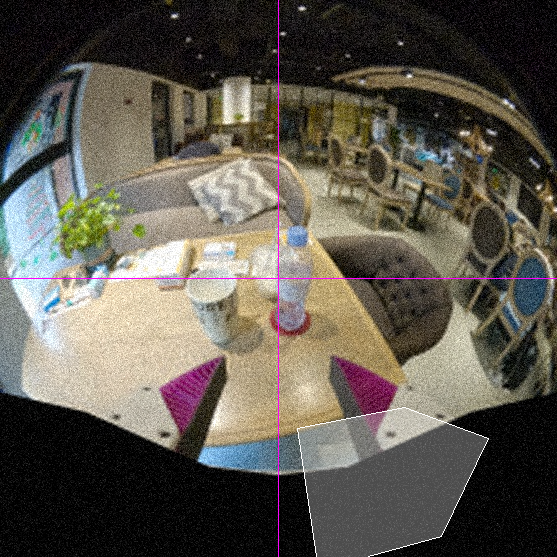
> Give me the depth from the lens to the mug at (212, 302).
329 mm
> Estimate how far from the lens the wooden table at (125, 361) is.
349 mm
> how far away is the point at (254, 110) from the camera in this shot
4597 mm
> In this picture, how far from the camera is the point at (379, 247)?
894 mm
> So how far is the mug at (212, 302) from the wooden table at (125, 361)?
267 mm
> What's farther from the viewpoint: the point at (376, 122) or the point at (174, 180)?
The point at (376, 122)
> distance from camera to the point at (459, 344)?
1164 mm
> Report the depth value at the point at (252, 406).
320 mm
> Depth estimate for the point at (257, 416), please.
307 mm
